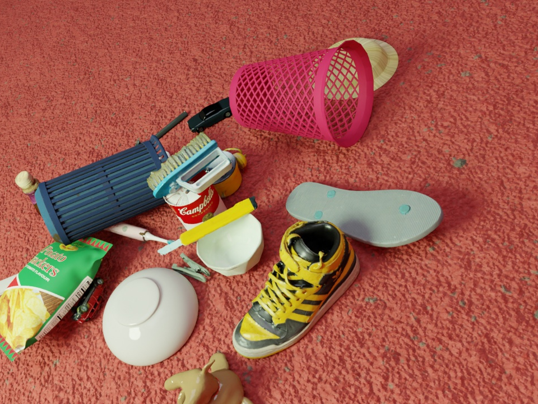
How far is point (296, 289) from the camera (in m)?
0.715
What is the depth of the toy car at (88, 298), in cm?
94.4
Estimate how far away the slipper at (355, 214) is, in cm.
83.2
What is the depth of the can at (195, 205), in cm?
92.9
